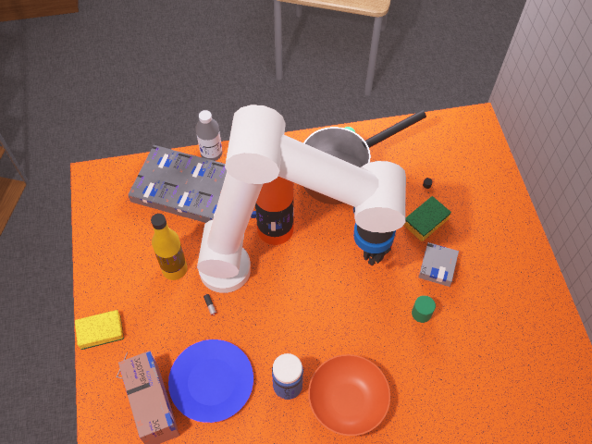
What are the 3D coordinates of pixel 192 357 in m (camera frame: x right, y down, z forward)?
(-0.225, 0.296, 1.501)

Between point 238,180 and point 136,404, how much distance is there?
1.661 feet

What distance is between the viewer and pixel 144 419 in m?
1.350

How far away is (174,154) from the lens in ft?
5.723

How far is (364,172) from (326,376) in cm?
48.3

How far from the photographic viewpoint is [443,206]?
5.485ft

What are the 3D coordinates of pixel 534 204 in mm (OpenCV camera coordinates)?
(592, -43, 1709)

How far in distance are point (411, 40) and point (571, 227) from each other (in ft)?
5.540

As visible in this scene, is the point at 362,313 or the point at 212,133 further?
the point at 212,133

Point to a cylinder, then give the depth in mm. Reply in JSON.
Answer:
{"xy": [423, 309], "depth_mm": 1519}

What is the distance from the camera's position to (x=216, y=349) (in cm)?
151.0

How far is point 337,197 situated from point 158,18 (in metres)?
2.153

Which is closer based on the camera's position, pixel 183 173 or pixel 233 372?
pixel 233 372

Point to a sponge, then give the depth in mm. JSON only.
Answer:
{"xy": [426, 218], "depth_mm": 1655}

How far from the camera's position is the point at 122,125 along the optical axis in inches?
109.30

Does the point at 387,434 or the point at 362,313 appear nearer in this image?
the point at 387,434

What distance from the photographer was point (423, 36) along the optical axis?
3030 millimetres

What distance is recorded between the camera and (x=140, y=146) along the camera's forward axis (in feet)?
8.936

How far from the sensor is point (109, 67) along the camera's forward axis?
293.1 cm
